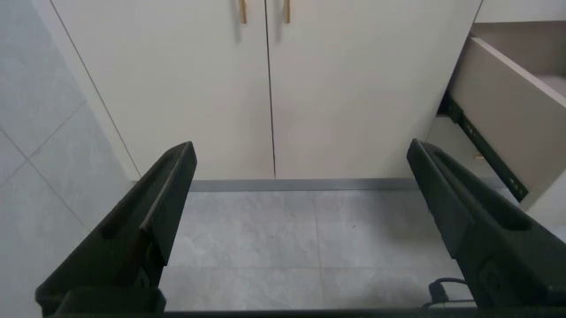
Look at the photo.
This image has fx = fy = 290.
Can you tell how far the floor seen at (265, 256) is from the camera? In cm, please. Looks like 86.1 centimetres.
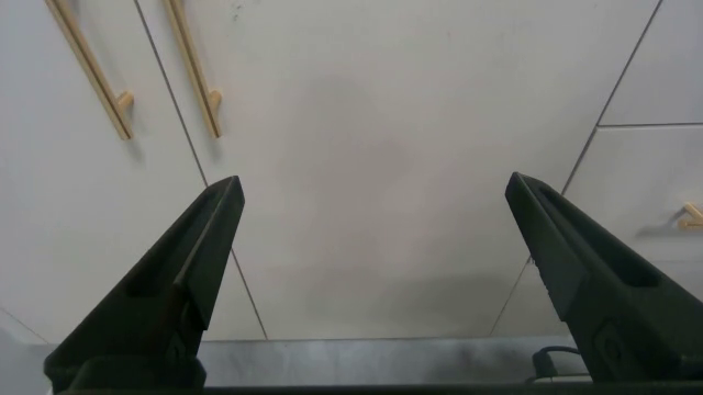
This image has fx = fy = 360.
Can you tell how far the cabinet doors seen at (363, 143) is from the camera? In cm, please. Looks like 36.0 centimetres.
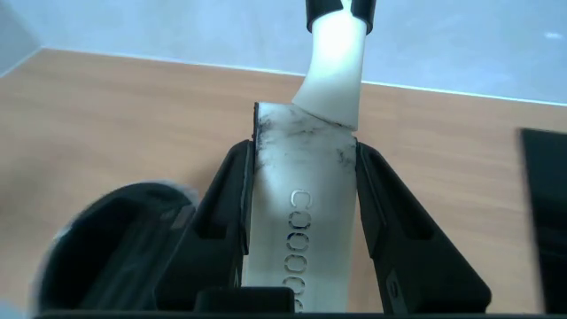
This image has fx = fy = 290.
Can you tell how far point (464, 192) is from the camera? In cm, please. Looks like 47.5 centimetres.
